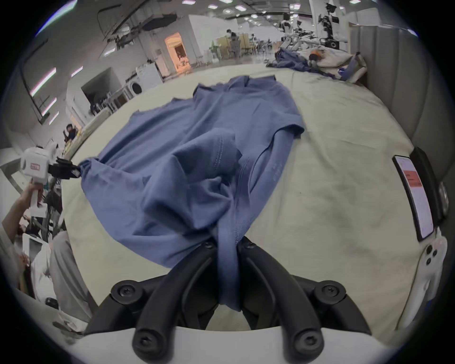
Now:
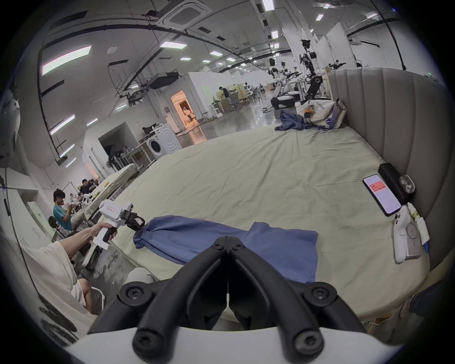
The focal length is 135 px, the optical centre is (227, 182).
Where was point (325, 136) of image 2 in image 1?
[335, 84]
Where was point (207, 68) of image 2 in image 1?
[213, 13]
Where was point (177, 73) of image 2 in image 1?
[176, 15]
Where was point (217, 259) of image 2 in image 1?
on the gripper
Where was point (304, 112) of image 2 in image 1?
[310, 54]
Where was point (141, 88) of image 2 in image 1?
[132, 31]
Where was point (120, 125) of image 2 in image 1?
[104, 71]
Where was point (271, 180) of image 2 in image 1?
[231, 113]
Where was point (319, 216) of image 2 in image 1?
[312, 206]
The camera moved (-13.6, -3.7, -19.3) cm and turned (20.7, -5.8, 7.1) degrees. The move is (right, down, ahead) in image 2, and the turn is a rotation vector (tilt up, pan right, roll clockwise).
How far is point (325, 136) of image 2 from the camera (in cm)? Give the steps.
Match in image 1: (335, 84)
Lens distortion: too large to triangulate
Depth by eye ≈ 55.4 cm
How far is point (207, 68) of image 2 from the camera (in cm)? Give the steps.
Match in image 1: (213, 13)
Lens distortion: too large to triangulate
Depth by eye ≈ 572.4 cm
